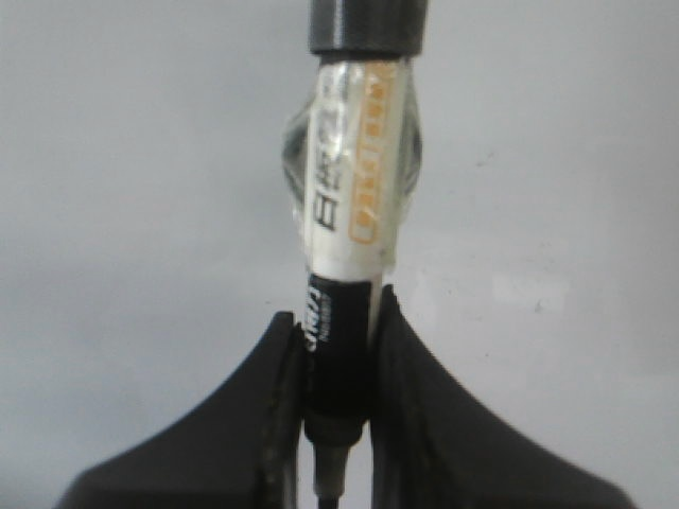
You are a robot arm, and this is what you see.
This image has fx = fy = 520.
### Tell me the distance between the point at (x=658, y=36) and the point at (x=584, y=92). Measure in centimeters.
2.3 centimeters

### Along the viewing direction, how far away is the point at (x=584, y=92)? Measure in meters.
0.156 meters

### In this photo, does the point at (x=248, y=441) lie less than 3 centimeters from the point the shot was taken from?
no

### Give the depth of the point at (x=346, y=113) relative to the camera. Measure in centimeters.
8.6 centimeters

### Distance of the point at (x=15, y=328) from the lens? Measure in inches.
8.7 inches

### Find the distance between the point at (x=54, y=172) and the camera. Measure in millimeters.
181 millimeters

